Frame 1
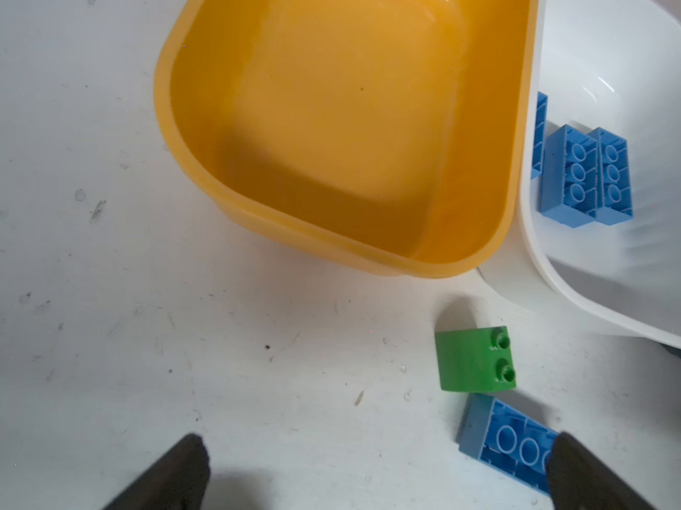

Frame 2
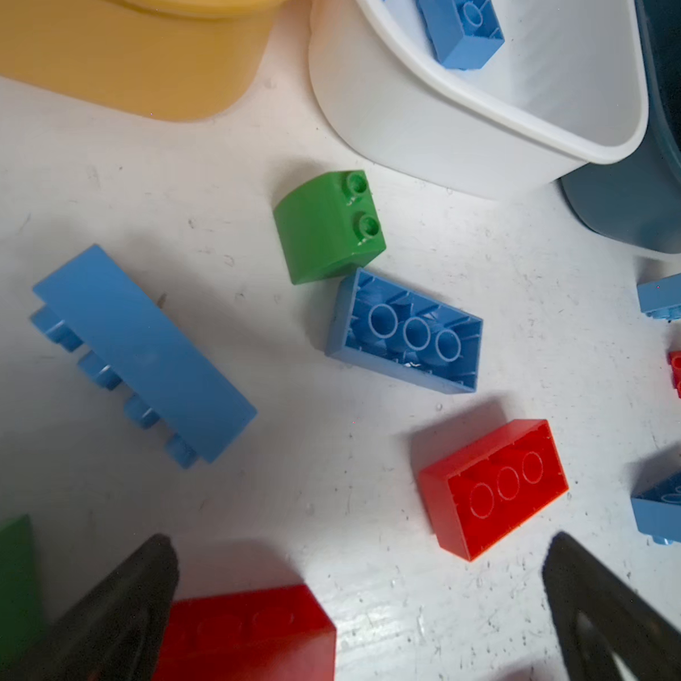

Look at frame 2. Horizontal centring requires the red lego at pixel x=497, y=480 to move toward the left.
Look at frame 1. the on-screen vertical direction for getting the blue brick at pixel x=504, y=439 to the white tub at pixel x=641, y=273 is up
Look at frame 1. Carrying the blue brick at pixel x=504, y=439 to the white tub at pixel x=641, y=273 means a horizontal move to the right in the frame.
